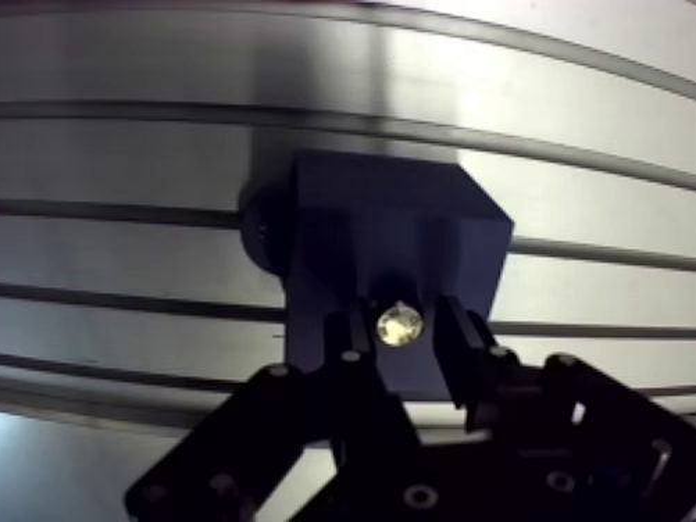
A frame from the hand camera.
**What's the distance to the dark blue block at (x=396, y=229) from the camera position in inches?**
The dark blue block at (x=396, y=229) sits about 6.7 in away.

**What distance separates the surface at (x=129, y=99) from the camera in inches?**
I'd estimate 8.3 in.

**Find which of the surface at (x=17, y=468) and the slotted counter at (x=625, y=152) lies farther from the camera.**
The surface at (x=17, y=468) is further away.

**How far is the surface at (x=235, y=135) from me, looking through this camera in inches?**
About 8.8 in.

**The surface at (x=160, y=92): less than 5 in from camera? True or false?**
false

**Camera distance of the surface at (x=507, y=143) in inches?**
Somewhere near 9.6 in.

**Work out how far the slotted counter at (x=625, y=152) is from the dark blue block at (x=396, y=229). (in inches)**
The distance is about 6.0 in.

